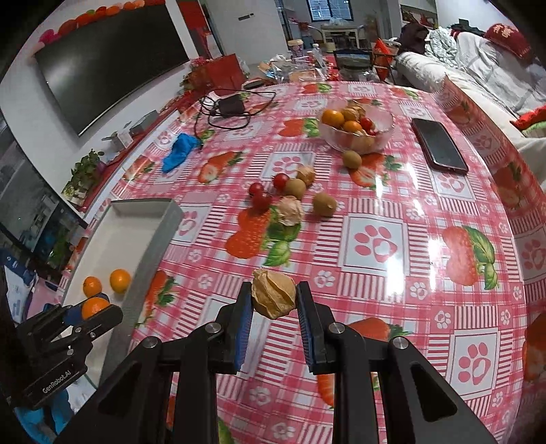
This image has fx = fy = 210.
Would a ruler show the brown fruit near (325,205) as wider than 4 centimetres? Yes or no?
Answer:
No
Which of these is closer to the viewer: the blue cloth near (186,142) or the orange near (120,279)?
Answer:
The orange
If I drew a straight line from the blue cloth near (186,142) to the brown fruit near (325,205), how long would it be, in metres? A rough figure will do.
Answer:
Approx. 0.35 metres
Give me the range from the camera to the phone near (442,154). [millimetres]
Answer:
Approx. 238 millimetres
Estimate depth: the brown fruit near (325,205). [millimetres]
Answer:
Approx. 223 millimetres
